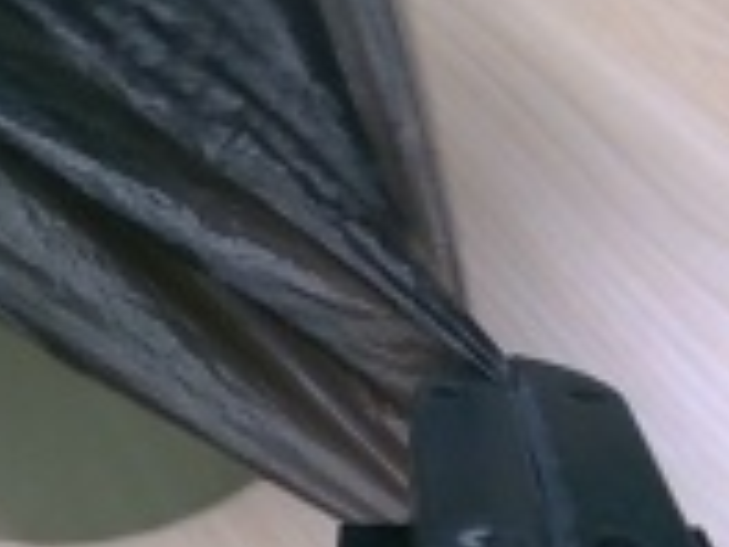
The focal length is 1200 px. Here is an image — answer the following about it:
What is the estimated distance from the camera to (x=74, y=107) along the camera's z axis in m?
0.170

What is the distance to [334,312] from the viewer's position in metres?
0.150

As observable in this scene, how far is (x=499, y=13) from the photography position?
1.495 ft

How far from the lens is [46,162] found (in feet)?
0.542

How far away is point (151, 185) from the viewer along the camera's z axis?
6.37 inches

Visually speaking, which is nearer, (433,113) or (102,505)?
(102,505)

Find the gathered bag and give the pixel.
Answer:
(46, 8)

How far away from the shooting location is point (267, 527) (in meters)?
0.318

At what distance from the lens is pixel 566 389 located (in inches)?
4.56

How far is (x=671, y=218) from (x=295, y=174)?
0.234m

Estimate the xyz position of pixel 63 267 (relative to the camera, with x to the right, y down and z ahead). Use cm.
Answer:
(-4.1, -0.1, 16.6)

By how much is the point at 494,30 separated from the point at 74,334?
31.2cm

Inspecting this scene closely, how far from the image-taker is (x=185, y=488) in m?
0.315

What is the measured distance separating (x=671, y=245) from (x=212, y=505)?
0.157 m

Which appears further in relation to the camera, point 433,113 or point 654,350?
point 433,113

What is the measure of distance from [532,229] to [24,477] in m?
0.171

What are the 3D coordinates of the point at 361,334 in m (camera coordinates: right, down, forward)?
(0.000, 0.008, 0.148)
